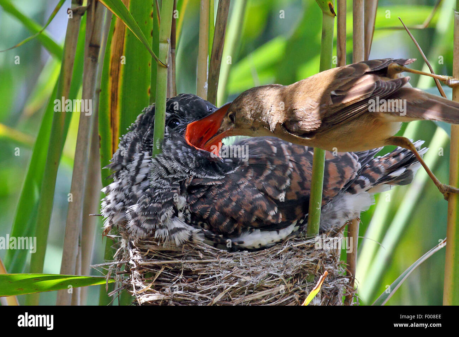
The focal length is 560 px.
What's the camera's distance to the thin dry twig near (425, 59)? Give it in centimeters. Use a full sentence. The thin dry twig near (425, 59) lies at roughly 23 cm from the camera.
In this picture, how far from the camera is the nest near (229, 273)? Give it in centimeters. Use a full sentence. The z-distance from the camera to the nest near (229, 273) is 27 cm.
Next: the surface at (412, 104) or the surface at (166, 243), which is closer to the camera? Use a full sentence. Comparing how far the surface at (412, 104) and the surface at (166, 243) are from the camera, the nearer is the surface at (412, 104).
Guess how far the surface at (170, 124) is from the lens. Give it in centimeters. Use a full sentence. Measured from the camera, the surface at (170, 124) is 32 cm away.
Is the camera more than 20 cm away from the surface at (272, 173)? yes
Give the 3D distance separating the nest near (229, 273) and the thin dry twig near (425, 59). Give it in centimeters. Use a full sentence. The nest near (229, 273) and the thin dry twig near (425, 59) sit about 13 cm from each other.
Distance between the surface at (166, 243) and the surface at (170, 124) please
Give it in centimeters. Use a full sentence. The actual distance between the surface at (166, 243) and the surface at (170, 124) is close to 7 cm.
How far apart are the surface at (272, 173) and the surface at (412, 104) in real space, point to point? Give it in centimeters. Use a full sentence. A string stretched from the surface at (272, 173) to the surface at (412, 104) would measure 10 cm.
